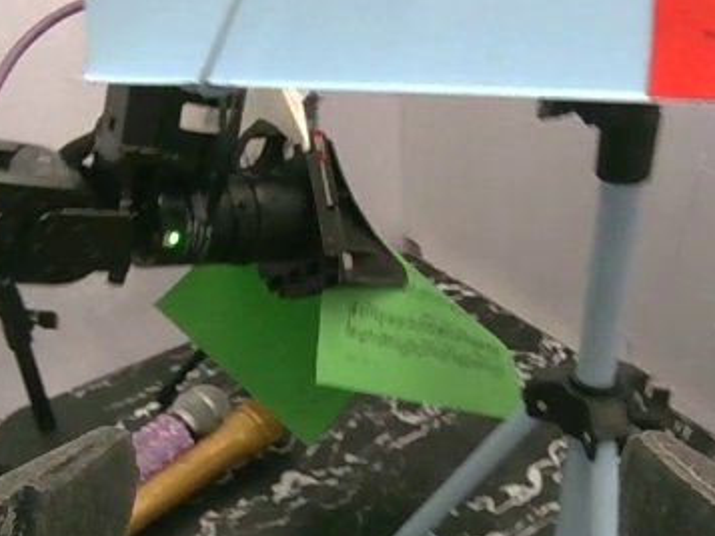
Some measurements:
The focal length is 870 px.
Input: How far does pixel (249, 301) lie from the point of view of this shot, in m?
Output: Depth: 0.617 m.
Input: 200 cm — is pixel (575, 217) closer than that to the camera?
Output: yes
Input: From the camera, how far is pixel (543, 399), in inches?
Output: I'd say 16.6 in.
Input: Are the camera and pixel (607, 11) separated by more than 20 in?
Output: no
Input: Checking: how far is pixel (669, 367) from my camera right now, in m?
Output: Roughly 0.849 m.
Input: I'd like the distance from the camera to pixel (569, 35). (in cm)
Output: Looks like 28.5 cm.
